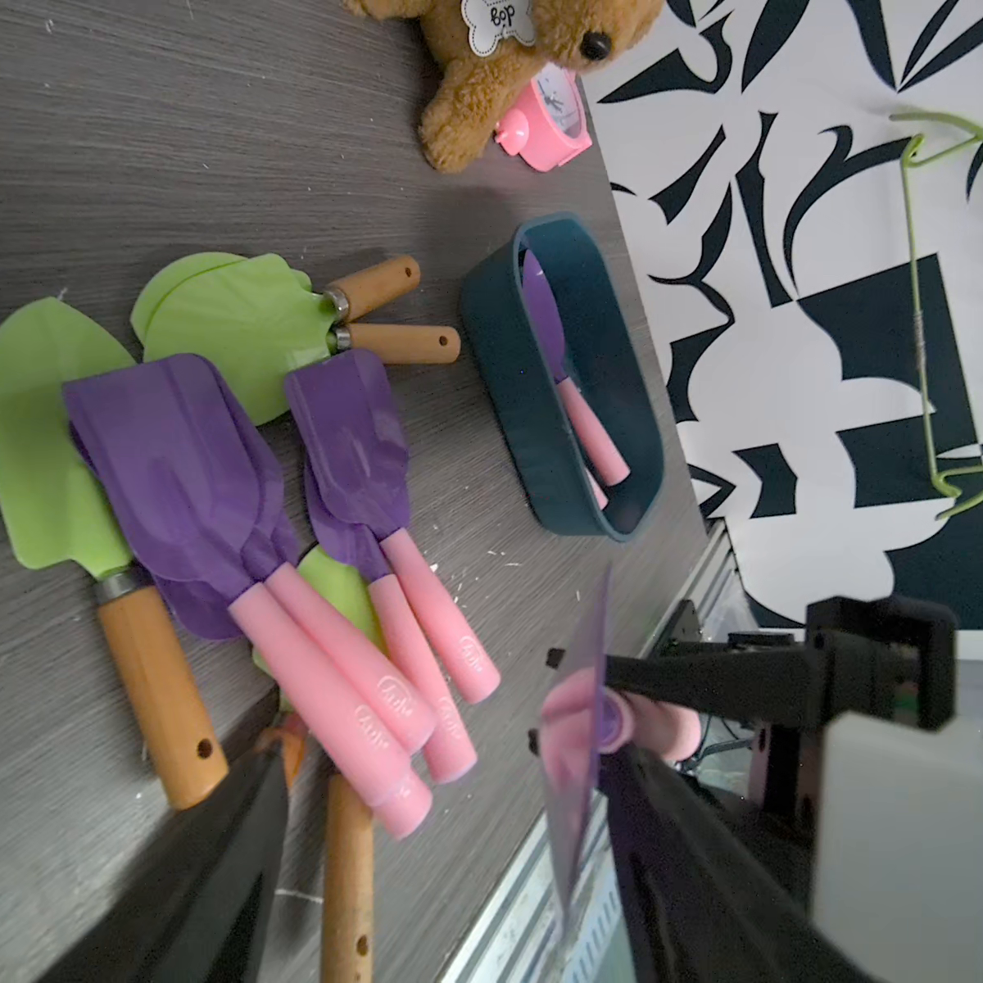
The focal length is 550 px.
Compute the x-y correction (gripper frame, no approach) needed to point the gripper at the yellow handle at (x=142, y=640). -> It's 11.2cm left and 5.8cm down in the gripper's frame.
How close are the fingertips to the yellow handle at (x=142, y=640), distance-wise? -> Estimated at 15.8cm.
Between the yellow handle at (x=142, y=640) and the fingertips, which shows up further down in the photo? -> The fingertips are further down in the photo.
